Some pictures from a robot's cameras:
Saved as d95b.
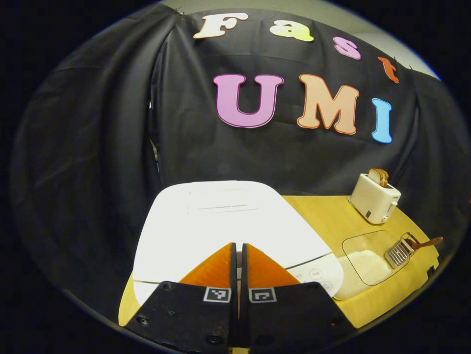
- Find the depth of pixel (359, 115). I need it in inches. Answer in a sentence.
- The range from the camera to pixel (359, 115) is 20.5 inches.
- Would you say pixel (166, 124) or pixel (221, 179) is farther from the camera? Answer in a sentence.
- Of the pair pixel (166, 124) and pixel (221, 179), the one farther out is pixel (221, 179).
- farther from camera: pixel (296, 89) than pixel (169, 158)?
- No
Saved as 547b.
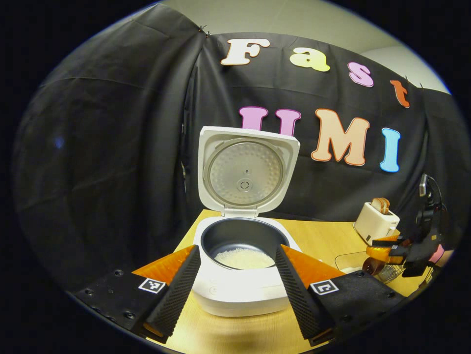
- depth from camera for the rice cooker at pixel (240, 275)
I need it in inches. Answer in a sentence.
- From the viewpoint of this photo, the rice cooker at pixel (240, 275) is 7.1 inches away.
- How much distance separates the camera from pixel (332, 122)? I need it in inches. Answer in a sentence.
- From where the picture was taken, pixel (332, 122) is about 23.7 inches away.
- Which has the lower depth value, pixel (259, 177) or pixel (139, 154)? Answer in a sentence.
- Checking pixel (259, 177) against pixel (139, 154), the one with less depth is pixel (259, 177).
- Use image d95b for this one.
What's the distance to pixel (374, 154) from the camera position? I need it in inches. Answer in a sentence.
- Looking through the camera, pixel (374, 154) is about 22.2 inches away.
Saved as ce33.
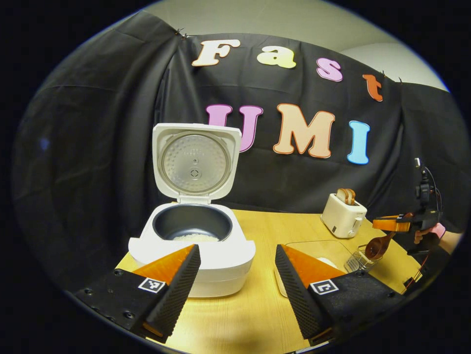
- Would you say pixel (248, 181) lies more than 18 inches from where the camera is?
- Yes
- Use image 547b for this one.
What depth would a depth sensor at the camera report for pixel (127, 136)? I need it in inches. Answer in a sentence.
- Measured from the camera, pixel (127, 136) is 18.1 inches away.
